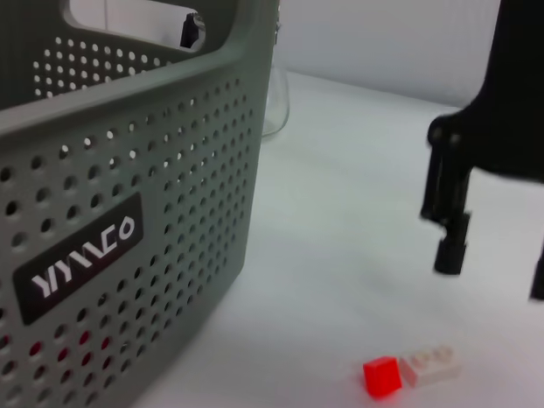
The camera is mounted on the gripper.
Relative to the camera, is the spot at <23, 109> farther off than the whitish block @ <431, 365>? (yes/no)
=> No
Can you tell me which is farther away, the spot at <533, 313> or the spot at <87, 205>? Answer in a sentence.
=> The spot at <533, 313> is more distant.
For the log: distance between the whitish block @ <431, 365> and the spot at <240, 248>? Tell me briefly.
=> Roughly 5.0 in.
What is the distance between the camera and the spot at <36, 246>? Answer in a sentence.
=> That's 6.2 in.
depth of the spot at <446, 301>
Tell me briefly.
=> Roughly 13.9 in.
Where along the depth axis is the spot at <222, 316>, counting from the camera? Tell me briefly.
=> Roughly 12.5 in.
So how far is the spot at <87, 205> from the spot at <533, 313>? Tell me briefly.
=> Around 11.8 in, point to point.
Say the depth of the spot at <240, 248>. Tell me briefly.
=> Estimated at 12.8 in.
